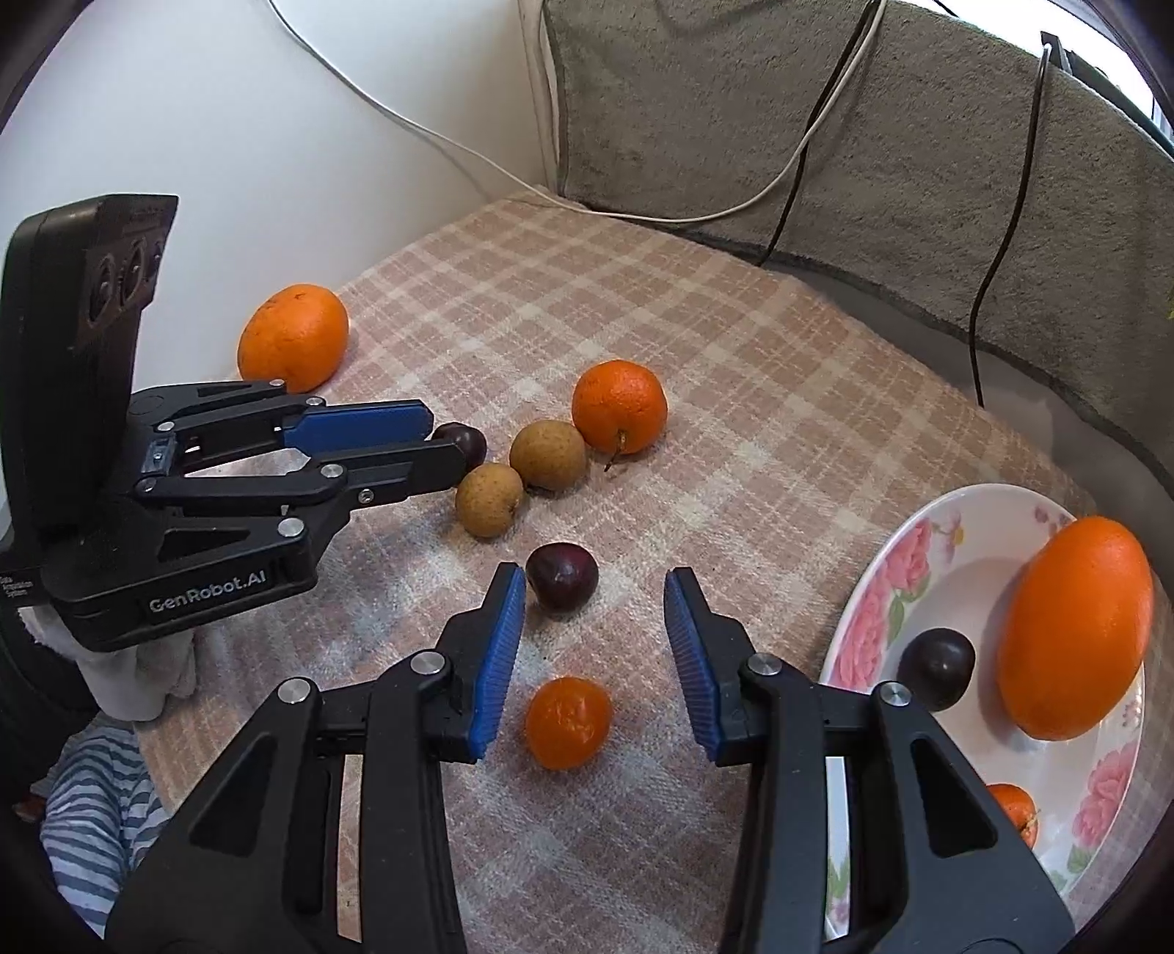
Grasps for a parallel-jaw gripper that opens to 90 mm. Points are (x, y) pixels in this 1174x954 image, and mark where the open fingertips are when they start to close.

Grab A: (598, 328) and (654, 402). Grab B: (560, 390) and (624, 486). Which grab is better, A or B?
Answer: B

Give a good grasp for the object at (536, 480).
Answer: [[514, 410], [655, 490]]

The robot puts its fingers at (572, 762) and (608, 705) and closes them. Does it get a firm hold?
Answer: No

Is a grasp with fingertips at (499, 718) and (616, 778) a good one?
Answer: Yes

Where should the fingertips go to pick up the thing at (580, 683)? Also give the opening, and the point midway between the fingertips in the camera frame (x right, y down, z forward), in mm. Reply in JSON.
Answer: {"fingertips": [[547, 798], [591, 647]], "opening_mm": 51, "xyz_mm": [-6, 78, 119]}

